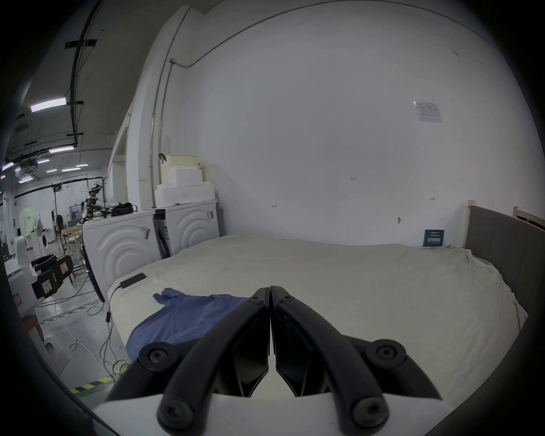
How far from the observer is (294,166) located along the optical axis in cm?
120.9

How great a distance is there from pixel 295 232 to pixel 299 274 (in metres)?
0.609

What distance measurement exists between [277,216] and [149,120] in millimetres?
2068

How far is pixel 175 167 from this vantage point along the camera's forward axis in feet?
3.850

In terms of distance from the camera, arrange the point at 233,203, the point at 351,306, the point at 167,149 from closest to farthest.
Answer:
the point at 351,306, the point at 233,203, the point at 167,149

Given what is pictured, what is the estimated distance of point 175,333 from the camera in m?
0.357

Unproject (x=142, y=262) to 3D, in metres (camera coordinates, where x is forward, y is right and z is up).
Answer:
(0.871, -0.928, -0.312)

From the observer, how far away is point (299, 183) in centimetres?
121.7

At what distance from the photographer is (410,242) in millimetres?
867

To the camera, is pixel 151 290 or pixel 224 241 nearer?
pixel 151 290

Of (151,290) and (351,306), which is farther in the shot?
(151,290)

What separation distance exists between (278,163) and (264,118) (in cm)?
44.4

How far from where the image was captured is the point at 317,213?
3.896 feet

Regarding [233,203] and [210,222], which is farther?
[233,203]

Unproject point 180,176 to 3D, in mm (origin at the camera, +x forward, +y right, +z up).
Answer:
(1214, -793, 364)

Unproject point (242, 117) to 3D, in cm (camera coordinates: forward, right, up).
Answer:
(134.1, -28.9, 97.6)

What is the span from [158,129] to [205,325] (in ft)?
7.604

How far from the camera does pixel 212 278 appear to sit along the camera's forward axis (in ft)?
2.322

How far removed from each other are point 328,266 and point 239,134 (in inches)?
54.09

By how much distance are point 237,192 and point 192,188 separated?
0.435 m

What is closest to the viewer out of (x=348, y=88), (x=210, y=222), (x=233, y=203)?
(x=348, y=88)

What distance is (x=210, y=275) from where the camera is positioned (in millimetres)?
736

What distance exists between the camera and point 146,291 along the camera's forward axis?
0.558 meters
